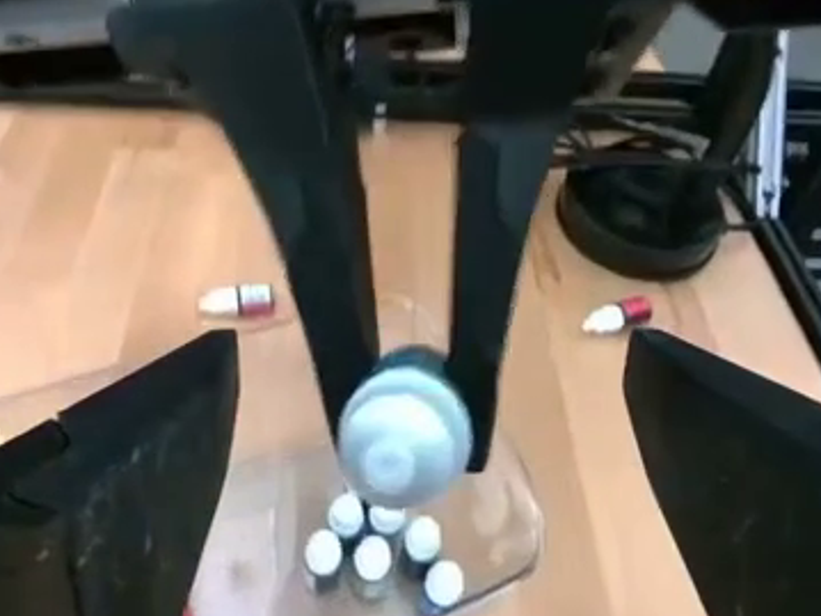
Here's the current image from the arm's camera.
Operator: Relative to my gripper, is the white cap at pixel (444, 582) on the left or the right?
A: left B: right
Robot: B: right
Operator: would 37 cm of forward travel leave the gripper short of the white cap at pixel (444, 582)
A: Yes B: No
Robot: B: No
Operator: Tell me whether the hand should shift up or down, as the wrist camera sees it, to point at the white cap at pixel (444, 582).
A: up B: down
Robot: B: down
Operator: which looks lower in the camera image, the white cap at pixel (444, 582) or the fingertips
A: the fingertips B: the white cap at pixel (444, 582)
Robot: B: the white cap at pixel (444, 582)
